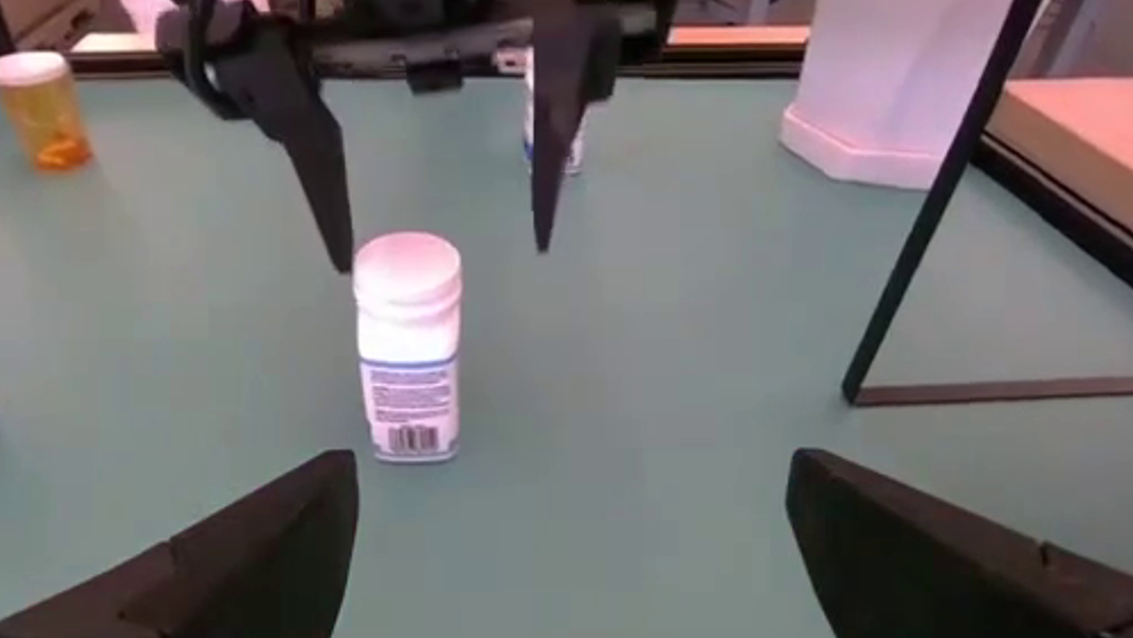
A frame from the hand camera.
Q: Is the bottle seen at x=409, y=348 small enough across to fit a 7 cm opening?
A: yes
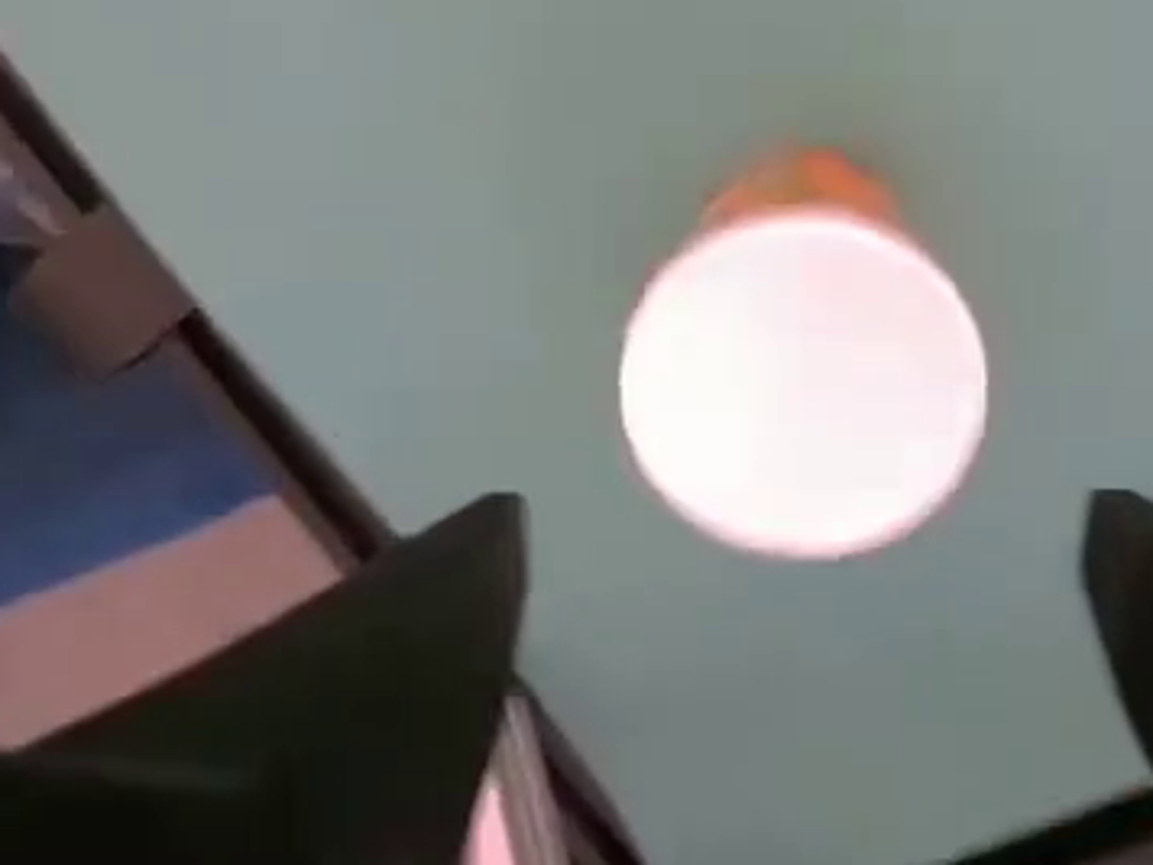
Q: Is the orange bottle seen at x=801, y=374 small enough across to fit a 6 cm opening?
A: yes
